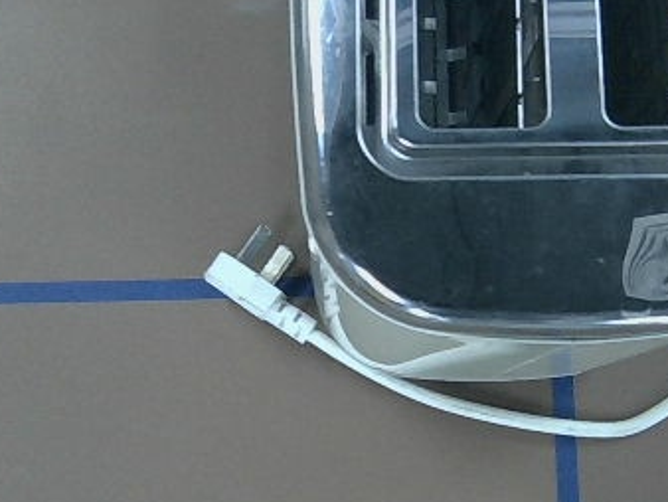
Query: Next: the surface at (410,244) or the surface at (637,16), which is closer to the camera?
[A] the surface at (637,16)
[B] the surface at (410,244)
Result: B
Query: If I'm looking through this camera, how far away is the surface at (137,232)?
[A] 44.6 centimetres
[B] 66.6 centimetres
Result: A
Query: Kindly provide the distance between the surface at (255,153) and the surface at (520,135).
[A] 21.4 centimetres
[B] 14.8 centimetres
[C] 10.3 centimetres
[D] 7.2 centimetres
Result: A
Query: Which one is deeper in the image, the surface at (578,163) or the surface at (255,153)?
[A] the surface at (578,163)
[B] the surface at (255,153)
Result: B
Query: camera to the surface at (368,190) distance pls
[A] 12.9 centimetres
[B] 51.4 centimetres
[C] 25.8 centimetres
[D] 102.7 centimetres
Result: C
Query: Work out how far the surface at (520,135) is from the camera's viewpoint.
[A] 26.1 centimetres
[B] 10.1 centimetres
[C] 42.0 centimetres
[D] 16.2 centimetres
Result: A
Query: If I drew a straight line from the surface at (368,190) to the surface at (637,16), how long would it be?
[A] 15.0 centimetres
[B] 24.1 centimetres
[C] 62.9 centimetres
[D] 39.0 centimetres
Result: A
